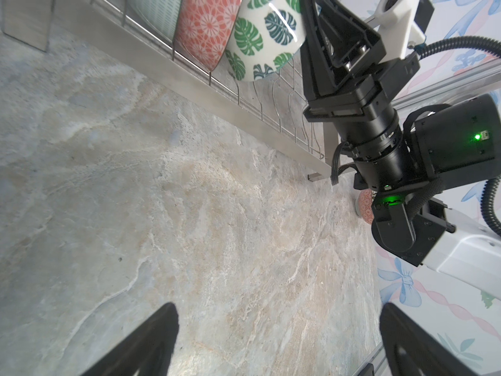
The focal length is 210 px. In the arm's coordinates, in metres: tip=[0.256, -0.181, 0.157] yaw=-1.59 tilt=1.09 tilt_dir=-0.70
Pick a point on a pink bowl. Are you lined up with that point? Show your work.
Pink bowl: at (203, 28)
Spot straight below the gripper: (148, 290)
Error right in the picture ≈ -0.024 m, after correcting for the viewing angle (in raw pixels, the point is right of the landing spot)
Error up in the picture ≈ 0.183 m
Picture right, in the arm's axes = (cos(yaw), sin(yaw)) = (cos(-1.59), sin(-1.59)) = (-0.019, -1.000)
Picture up, in the arm's axes = (-sin(yaw), cos(yaw)) = (1.000, -0.019)
Move = error right * picture right + error up * picture up = -0.024 * (-0.019, -1.000) + 0.183 * (1.000, -0.019) = (0.183, 0.021) m
New position = tip + move = (0.256, -0.181) + (0.183, 0.021) = (0.439, -0.160) m
Distance to move = sqrt(0.183^2 + 0.021^2) = 0.184 m
Lined up (within 0.02 m)? 0.184 >= 0.02, so no
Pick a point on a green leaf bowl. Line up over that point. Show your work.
Green leaf bowl: at (261, 39)
Spot straight below the gripper: (148, 290)
Error right in the picture ≈ 0.012 m
Error up in the picture ≈ 0.184 m
Picture right, in the arm's axes = (cos(yaw), sin(yaw)) = (cos(-1.59), sin(-1.59)) = (-0.019, -1.000)
Picture up, in the arm's axes = (-sin(yaw), cos(yaw)) = (1.000, -0.019)
Move = error right * picture right + error up * picture up = 0.012 * (-0.019, -1.000) + 0.184 * (1.000, -0.019) = (0.184, -0.015) m
New position = tip + move = (0.256, -0.181) + (0.184, -0.015) = (0.440, -0.196) m
Distance to move = sqrt(0.184^2 + (-0.015)^2) = 0.185 m
Lined up already (within 0.02 m)? 0.185 >= 0.02, so no
